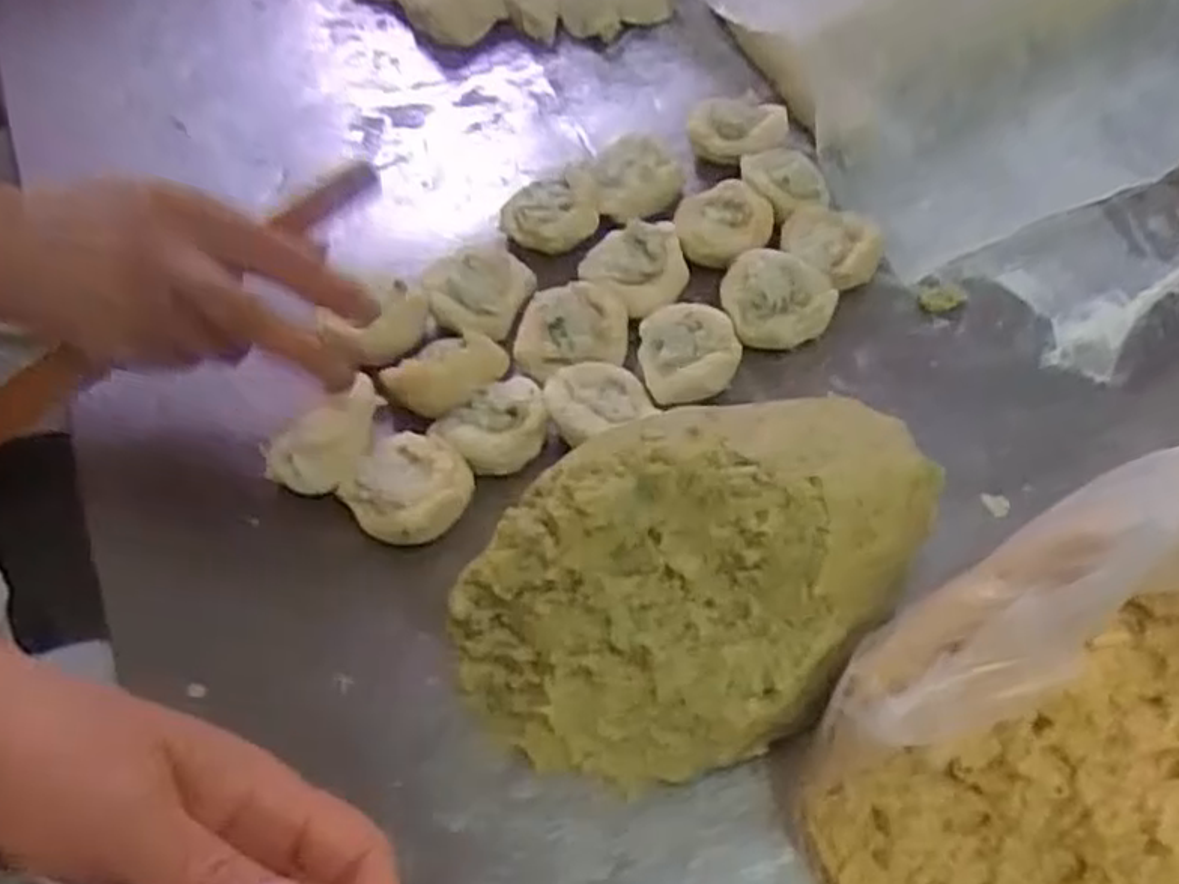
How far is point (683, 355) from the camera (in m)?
0.479
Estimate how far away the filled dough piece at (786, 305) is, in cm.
51.1
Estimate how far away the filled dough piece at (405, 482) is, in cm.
44.1
